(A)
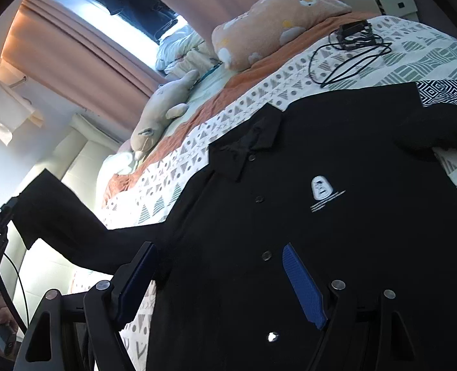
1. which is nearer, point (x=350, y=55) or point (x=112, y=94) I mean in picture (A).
Point (x=350, y=55).
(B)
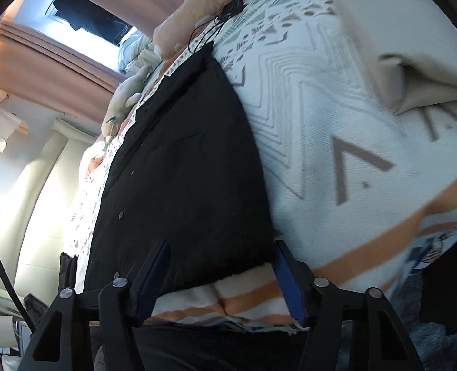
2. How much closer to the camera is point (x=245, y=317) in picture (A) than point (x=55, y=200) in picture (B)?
37.8 inches.
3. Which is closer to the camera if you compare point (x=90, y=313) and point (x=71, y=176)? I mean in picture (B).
Point (x=90, y=313).
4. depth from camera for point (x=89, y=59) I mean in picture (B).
47.7 inches.
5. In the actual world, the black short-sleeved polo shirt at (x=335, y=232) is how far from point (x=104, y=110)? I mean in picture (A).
66.9 inches.
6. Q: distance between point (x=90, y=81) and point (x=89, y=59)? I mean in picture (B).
8.6 inches.
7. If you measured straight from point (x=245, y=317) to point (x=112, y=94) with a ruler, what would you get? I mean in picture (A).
63.3 inches.
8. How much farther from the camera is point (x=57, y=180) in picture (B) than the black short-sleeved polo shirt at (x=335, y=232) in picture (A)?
42.0 inches.
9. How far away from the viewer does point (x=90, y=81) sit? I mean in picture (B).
53.3 inches.
